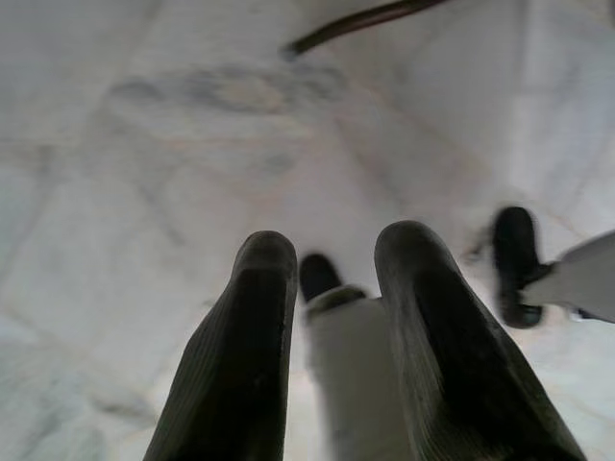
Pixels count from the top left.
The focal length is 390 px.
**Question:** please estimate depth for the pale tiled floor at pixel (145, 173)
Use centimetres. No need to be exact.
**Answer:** It's about 64 centimeters away.

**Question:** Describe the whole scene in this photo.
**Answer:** The camera looks down past two dark gripper fingers at a pale, marble-like floor with grey veining. Someone in light-coloured trousers and dark footwear is standing below, partly hidden by the gripper. A thin, dark brown stick-like or cord-like item enters from the top edge, and the picture is rather blurry.

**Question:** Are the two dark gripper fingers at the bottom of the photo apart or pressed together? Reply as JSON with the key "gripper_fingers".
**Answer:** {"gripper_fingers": "apart"}

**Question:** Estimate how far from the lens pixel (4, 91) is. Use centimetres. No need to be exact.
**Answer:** 80 centimeters, roughly.

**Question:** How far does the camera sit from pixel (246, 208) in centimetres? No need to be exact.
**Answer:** Somewhere near 63 centimeters.

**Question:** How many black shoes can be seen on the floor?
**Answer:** There are two black shoes in view.

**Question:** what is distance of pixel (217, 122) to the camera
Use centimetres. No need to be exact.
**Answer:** That's 63 centimeters.

